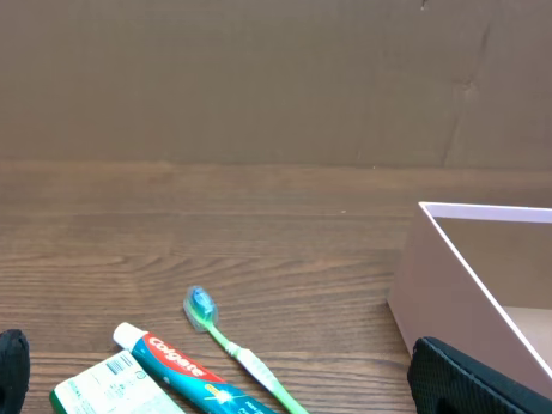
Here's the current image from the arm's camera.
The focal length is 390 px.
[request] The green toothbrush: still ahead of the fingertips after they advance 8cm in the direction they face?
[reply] Yes
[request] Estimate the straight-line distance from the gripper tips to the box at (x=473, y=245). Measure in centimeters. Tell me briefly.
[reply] About 30.7cm.
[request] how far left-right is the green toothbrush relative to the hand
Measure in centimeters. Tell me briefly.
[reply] Around 1.6cm left.
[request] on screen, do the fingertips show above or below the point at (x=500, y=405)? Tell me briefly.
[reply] The fingertips appear above the point at (x=500, y=405) in the image.
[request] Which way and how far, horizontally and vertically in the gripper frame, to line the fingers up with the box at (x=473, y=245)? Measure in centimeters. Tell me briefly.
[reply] The gripper should go 20.9cm right and 9.3cm down.
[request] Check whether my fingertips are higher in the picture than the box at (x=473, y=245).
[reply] No.
